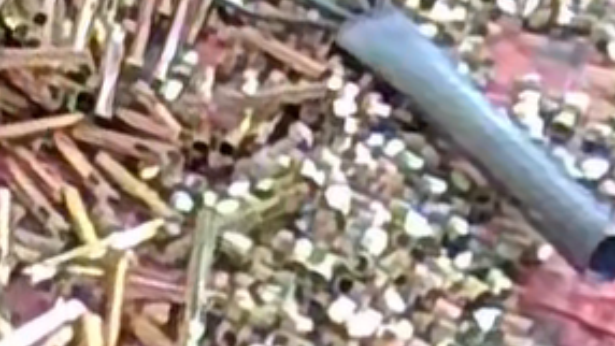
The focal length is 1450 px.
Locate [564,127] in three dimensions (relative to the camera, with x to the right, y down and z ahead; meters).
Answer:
(0.115, -0.020, 0.673)

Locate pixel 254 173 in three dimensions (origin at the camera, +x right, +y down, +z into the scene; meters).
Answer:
(-0.024, 0.000, 0.663)

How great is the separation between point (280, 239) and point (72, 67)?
0.539 feet

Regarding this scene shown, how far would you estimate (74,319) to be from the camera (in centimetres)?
57.0

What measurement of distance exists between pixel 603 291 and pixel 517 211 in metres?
0.05

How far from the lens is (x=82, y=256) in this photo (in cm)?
60.3

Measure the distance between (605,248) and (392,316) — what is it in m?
0.08

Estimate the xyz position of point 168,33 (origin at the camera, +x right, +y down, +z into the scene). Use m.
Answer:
(-0.073, -0.074, 0.770)

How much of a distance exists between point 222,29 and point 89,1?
8.0cm

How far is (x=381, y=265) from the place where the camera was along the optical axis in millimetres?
582

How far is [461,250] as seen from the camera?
0.61 meters

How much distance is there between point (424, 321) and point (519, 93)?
0.535 ft

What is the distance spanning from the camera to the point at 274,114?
68.2 cm

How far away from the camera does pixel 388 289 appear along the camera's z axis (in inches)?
22.54

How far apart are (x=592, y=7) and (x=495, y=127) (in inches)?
6.47

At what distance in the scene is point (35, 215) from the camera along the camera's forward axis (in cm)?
65.0

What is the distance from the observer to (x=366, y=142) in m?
0.67

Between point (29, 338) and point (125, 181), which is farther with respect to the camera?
point (125, 181)

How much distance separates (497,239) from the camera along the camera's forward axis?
0.61 meters
